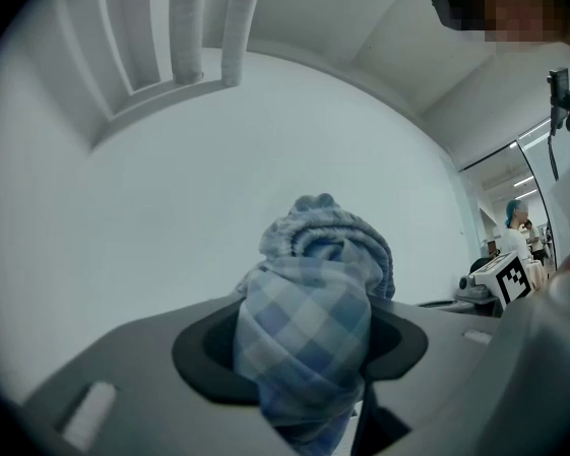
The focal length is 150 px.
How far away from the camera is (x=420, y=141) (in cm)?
92.4

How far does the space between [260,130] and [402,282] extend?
2.716ft

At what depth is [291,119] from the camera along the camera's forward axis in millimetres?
563

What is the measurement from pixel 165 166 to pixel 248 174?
0.27 m

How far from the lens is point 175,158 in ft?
1.35

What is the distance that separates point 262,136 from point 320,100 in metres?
0.47

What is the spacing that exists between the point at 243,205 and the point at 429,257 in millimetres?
902

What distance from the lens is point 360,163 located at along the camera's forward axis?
59.9 cm

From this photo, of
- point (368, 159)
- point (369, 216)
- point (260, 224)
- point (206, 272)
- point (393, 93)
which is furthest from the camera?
point (393, 93)

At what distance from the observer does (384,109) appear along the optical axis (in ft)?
2.87

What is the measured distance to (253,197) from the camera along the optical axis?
0.45 meters

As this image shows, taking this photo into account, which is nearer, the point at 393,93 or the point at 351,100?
the point at 351,100

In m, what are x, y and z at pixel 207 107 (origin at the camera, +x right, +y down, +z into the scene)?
(-0.320, -0.475, 0.484)

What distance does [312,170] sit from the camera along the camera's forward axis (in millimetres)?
524

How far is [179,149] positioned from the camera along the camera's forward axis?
0.42m

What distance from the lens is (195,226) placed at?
389mm

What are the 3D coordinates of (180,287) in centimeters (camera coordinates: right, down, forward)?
(-26.7, 15.3, 34.4)

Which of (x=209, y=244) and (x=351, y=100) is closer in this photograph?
(x=209, y=244)

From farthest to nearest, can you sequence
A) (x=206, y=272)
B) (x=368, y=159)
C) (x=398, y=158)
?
(x=398, y=158)
(x=368, y=159)
(x=206, y=272)

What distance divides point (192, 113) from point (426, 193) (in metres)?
1.29

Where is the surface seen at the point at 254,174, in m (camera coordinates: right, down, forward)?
(-0.098, -0.169, 0.467)

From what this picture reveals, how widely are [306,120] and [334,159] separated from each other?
0.23m

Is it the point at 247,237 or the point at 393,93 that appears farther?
the point at 393,93
